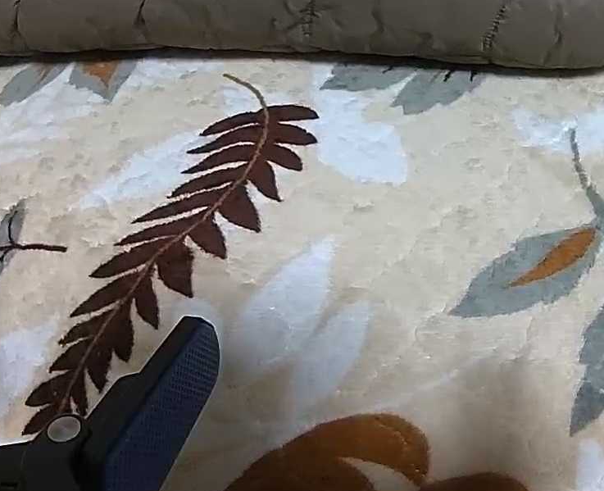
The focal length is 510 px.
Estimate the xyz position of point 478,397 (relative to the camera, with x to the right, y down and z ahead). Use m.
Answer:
(0.060, 0.056, 0.166)

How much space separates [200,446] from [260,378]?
0.03m

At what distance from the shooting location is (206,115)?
0.26 metres

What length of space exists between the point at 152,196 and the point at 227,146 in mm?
46

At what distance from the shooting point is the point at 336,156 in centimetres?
23.7

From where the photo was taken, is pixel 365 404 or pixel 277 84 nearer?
pixel 365 404

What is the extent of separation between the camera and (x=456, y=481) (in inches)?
6.04

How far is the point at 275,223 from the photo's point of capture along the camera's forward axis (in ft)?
0.71

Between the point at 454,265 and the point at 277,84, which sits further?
the point at 277,84

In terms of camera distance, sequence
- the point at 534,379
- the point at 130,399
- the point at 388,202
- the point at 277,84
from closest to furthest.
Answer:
the point at 130,399
the point at 534,379
the point at 388,202
the point at 277,84

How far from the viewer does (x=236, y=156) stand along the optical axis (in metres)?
0.24

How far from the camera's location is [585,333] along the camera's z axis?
0.17m

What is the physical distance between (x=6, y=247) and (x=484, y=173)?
9.30 inches

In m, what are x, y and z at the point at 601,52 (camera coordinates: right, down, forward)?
(0.166, -0.108, 0.231)

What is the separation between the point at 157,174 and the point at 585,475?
0.22 meters

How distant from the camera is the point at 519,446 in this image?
0.510 feet

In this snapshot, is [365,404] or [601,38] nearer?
[365,404]

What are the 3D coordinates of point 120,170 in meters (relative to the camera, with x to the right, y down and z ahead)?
(-0.093, -0.035, 0.242)

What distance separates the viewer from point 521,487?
0.15 metres

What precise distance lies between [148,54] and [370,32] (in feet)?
0.48

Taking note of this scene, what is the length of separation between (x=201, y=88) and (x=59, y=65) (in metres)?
0.12

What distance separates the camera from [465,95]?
0.26 meters

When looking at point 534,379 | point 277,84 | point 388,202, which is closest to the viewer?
point 534,379
